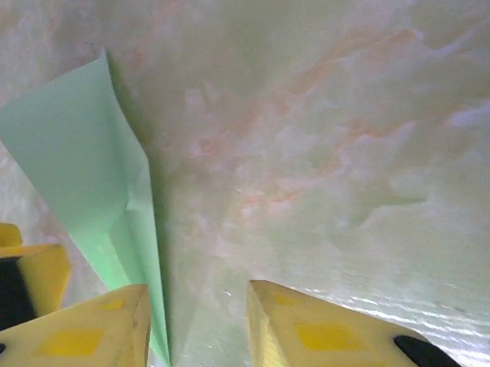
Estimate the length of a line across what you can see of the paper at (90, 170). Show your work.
Real span ≈ 16.1 cm
Endpoints: (45, 85), (164, 308)
Span in the image = √((164 - 45)² + (308 - 85)²) = 253 px
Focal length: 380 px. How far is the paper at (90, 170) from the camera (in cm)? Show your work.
Depth = focal length · real span / span in the image = 380 · 16.1 / 253 = 24.2 cm
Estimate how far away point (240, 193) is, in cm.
19.0
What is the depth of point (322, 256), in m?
0.162
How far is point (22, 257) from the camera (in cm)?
15.0
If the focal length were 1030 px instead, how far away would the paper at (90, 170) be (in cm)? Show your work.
Depth = focal length · real span / span in the image = 1030 · 16.1 / 253 = 65.5 cm
